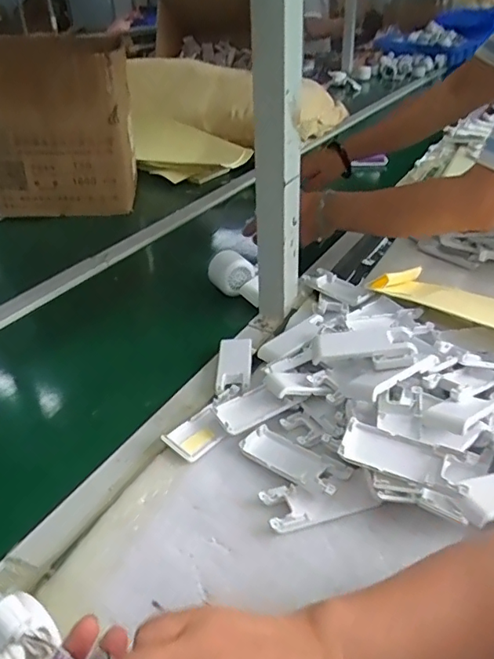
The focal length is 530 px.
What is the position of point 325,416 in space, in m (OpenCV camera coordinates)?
(0.079, 0.087, 0.529)

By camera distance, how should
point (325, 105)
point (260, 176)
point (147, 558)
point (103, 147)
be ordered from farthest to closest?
point (325, 105), point (103, 147), point (260, 176), point (147, 558)

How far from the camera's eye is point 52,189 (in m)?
1.022

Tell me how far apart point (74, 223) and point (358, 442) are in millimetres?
888

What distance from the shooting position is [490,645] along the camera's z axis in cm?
29.0

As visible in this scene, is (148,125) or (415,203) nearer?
(415,203)

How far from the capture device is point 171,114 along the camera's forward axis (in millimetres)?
1295

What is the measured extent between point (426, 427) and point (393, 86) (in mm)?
2218

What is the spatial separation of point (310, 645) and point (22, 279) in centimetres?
101.3

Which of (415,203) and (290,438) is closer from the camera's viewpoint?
(290,438)

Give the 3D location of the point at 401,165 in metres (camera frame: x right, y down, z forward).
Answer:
(0.378, -0.401, 1.296)

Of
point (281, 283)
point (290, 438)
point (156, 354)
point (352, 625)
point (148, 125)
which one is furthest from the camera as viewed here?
point (148, 125)

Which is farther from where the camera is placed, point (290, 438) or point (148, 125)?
point (148, 125)

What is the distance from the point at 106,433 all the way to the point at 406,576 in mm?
846

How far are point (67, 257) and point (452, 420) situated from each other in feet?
3.055

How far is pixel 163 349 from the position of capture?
3.743 feet

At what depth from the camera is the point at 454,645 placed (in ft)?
0.947

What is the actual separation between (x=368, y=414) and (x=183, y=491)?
0.185 meters

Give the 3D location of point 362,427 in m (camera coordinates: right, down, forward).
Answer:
(0.102, 0.087, 0.468)

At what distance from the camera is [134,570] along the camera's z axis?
1.356 feet

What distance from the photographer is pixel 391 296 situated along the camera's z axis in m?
0.680

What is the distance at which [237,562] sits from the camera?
422 mm

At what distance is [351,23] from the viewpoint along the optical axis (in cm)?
230.9
